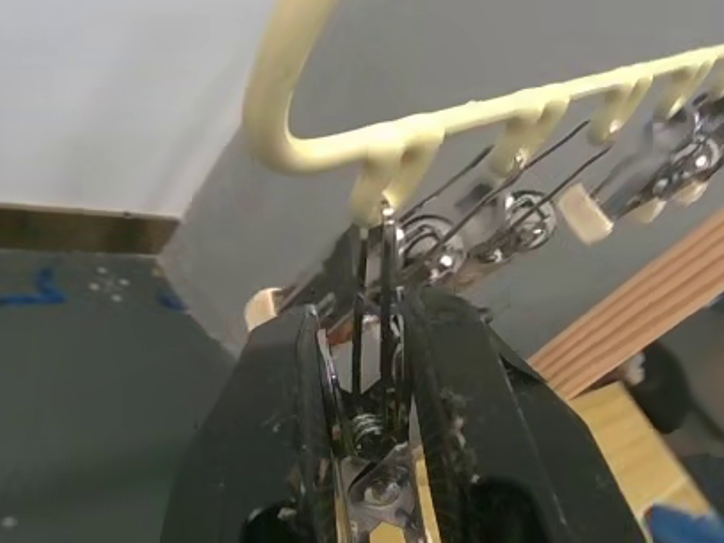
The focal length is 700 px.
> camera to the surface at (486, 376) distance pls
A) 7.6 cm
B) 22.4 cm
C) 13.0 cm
A
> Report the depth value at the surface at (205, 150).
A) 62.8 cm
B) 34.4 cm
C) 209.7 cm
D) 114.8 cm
D
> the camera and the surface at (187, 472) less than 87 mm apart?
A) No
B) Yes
B
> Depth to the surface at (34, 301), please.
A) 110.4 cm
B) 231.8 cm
A
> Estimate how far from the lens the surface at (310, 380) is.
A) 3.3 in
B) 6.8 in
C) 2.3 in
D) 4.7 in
A
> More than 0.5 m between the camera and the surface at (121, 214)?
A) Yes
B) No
A
